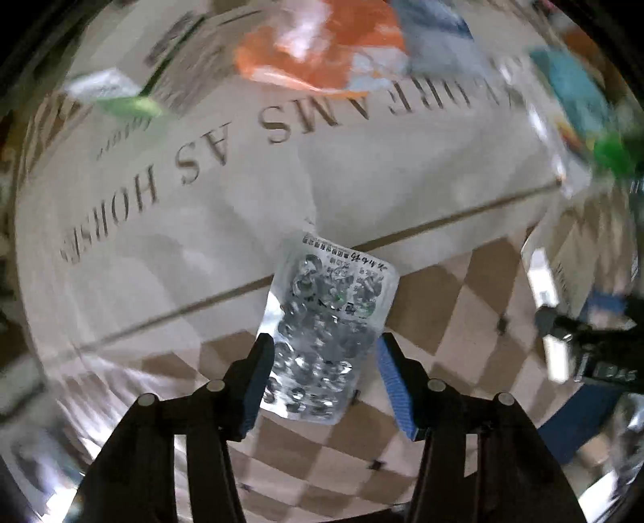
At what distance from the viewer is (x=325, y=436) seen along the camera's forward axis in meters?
0.151

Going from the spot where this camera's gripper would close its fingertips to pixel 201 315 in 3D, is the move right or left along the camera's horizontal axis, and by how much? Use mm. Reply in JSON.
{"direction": "left", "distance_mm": 79}

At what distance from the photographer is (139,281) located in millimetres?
141

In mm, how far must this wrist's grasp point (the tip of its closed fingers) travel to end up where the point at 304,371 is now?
29

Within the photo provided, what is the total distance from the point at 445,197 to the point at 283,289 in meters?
0.115

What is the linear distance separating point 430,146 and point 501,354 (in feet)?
0.535

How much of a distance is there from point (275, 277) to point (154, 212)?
0.324 ft

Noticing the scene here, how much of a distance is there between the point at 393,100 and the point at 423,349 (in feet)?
0.548

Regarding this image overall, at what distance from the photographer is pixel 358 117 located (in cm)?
13.2

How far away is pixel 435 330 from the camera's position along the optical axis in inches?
5.74

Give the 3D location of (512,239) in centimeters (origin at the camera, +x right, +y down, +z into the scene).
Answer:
(13.9, -2.5, 14.3)

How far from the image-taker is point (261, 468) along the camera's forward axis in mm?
155

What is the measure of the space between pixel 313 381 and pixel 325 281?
6.3 cm

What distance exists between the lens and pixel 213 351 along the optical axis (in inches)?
5.72

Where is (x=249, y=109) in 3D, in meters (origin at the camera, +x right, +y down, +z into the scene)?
(-0.049, -0.107, 0.131)

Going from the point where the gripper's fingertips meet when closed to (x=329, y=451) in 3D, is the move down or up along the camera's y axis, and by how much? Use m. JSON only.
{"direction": "down", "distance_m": 0.103}

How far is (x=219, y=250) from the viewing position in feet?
0.456

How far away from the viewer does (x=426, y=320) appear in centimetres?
14.5

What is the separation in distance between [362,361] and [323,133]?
0.140 metres

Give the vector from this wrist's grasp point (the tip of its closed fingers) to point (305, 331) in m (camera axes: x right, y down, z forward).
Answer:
(-0.011, -0.001, 0.008)

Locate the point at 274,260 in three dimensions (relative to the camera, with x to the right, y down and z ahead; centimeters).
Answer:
(-2.9, -0.7, 13.9)

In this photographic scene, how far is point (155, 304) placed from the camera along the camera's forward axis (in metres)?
0.142
